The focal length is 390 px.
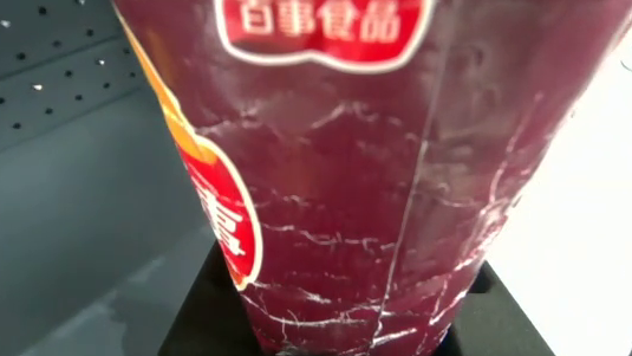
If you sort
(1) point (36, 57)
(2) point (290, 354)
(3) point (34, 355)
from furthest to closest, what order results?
1. (1) point (36, 57)
2. (3) point (34, 355)
3. (2) point (290, 354)

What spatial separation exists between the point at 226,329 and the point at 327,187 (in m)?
0.044

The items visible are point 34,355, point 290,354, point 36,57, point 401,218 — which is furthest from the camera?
point 36,57

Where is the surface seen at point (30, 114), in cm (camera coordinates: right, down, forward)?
(-22.1, -4.9, 29.6)

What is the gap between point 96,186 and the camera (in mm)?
291

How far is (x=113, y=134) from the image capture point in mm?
325

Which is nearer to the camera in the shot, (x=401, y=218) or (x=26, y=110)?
(x=401, y=218)

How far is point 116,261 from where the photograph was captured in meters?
0.257

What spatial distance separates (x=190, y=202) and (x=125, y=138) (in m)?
0.087

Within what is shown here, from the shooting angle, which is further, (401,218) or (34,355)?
(34,355)

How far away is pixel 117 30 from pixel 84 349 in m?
0.240

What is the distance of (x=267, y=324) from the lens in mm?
64

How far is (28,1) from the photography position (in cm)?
25.5

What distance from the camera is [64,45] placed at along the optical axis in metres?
0.288

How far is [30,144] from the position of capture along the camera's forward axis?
0.996 ft

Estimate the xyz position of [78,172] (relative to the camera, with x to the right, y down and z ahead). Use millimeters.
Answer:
(-184, -5, 296)

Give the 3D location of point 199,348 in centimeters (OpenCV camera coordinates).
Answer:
(-2.1, 3.0, 6.8)

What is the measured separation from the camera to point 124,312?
0.777ft

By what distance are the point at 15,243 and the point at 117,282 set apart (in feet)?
0.247

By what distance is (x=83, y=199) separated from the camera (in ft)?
0.925

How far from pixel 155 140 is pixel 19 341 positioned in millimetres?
174

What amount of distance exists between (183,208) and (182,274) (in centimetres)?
5.5

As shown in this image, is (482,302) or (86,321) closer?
(482,302)
